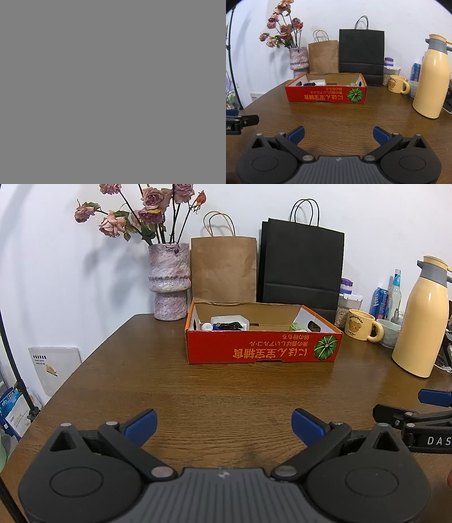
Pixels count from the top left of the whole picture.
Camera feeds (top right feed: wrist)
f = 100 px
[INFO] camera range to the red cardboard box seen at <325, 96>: 396 mm
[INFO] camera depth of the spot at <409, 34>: 474 mm
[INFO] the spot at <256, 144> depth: 62 mm
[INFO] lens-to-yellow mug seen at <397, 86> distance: 473 mm
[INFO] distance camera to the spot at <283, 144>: 67 mm
